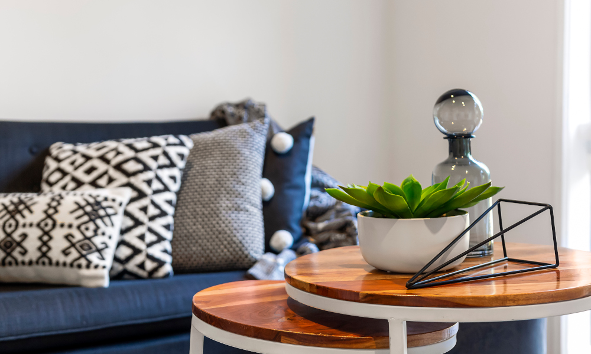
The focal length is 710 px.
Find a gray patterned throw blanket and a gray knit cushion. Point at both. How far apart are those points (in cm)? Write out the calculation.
Gray patterned throw blanket: at (318, 213), depth ≈ 234.7 cm
Gray knit cushion: at (221, 201), depth ≈ 213.1 cm
Offset in the image plane ≈ 30.0 cm
Depth offset = 234.7 − 213.1 = 21.6 cm
Straight-line distance = √(offset in the image plane² + depth offset²) = √(30.0² + 21.6²) = 37.0 cm
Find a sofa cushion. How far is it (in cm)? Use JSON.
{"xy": [145, 185], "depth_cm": 206.5}
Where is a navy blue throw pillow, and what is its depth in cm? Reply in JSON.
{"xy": [288, 183], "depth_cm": 229.9}
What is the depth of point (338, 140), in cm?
307.5
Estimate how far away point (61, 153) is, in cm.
213.7
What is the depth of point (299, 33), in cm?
296.0
